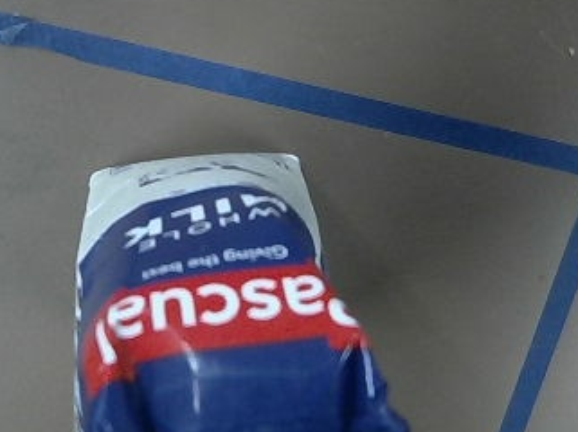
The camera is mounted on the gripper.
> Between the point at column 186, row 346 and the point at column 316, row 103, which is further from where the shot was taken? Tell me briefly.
the point at column 316, row 103
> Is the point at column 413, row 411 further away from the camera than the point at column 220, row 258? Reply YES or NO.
YES
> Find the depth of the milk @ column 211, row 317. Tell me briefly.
Approximately 13.6 cm.
